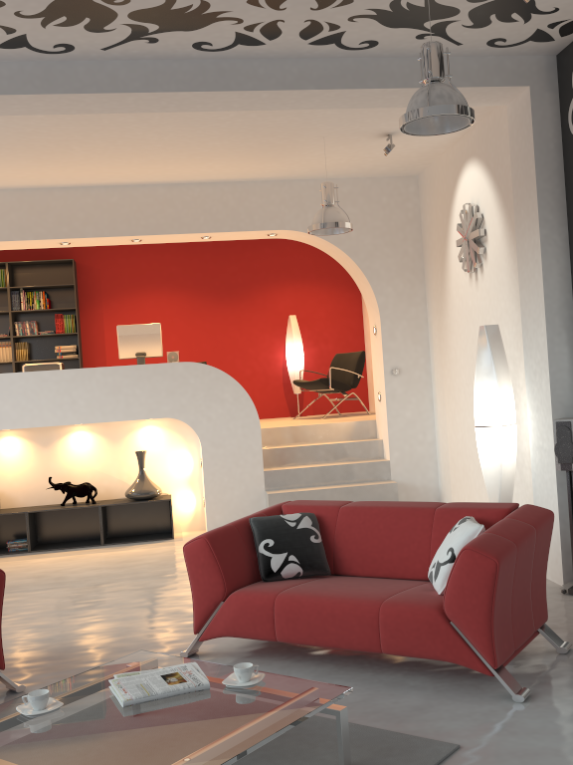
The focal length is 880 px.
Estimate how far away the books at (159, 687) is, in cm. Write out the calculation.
Edge pixels: (112, 692), (204, 673)
Actual size ~ 37.2 cm
Apparent size = sqrt((204 - 112)**2 + (692 - 673)**2) = 94 px
Depth = focal length * actual size / apparent size = 880 * 37.2 / 94 = 348.3 cm
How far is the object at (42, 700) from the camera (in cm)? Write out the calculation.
Edge pixels: (16, 711), (55, 698)
Actual size ~ 15.3 cm
Apparent size = sqrt((55 - 16)**2 + (711 - 698)**2) = 41 px
Depth = focal length * actual size / apparent size = 880 * 15.3 / 41 = 328.4 cm
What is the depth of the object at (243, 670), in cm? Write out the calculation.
Edge pixels: (223, 680), (262, 680)
Actual size ~ 15.7 cm
Apparent size = 262 - 223 = 39 px
Depth = focal length * actual size / apparent size = 880 * 15.7 / 39 = 354.3 cm
